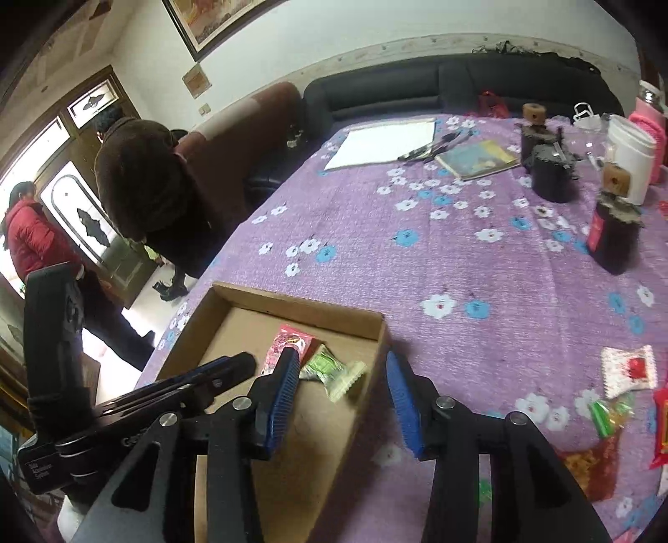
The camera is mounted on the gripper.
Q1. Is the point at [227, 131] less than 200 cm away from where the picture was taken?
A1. yes

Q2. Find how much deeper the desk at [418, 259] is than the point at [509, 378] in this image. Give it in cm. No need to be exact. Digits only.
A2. 9

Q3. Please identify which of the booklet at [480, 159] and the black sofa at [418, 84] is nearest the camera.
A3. booklet

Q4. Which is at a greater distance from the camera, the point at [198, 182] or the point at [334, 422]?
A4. point at [198, 182]

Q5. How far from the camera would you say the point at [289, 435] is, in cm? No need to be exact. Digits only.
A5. 16

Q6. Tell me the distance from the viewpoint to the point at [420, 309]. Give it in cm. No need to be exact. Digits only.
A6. 20

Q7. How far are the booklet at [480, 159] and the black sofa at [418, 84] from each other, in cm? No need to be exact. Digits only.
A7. 101

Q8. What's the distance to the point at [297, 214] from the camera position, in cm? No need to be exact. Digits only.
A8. 34

